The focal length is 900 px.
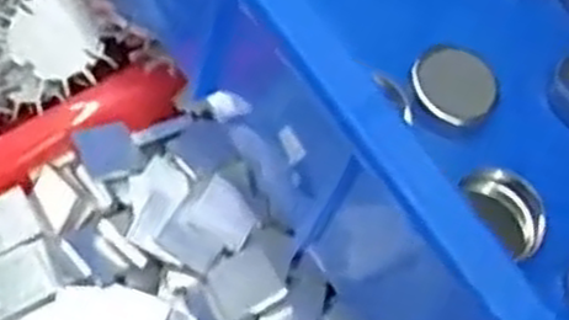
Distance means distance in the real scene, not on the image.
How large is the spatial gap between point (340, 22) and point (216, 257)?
8.7 cm

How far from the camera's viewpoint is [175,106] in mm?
328

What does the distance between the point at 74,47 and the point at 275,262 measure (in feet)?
0.383

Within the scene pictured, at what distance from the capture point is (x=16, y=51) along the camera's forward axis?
341mm

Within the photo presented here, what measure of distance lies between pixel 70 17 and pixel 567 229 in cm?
19.6

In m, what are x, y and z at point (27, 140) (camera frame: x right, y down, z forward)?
(-0.090, -0.007, 0.326)

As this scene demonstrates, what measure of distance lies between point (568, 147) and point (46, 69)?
190mm

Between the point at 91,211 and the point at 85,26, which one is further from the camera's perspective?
the point at 85,26

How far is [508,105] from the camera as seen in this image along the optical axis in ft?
0.964

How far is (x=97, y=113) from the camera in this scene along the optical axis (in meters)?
0.330

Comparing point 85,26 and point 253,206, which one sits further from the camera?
point 85,26

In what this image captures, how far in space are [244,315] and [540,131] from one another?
114 mm

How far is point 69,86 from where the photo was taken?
0.339m

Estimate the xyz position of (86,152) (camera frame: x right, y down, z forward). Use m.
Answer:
(-0.068, -0.003, 0.319)

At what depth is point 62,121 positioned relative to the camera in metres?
0.330

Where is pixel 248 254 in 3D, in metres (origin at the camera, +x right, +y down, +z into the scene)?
(-0.012, 0.031, 0.295)

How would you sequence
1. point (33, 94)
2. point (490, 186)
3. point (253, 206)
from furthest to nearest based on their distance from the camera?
point (33, 94), point (253, 206), point (490, 186)

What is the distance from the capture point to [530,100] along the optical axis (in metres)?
0.297

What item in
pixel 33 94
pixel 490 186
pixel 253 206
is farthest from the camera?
pixel 33 94

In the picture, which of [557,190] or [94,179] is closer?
[557,190]

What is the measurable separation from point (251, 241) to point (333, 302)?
0.111ft

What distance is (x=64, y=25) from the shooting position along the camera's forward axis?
34.4 centimetres

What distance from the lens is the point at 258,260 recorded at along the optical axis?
294 mm
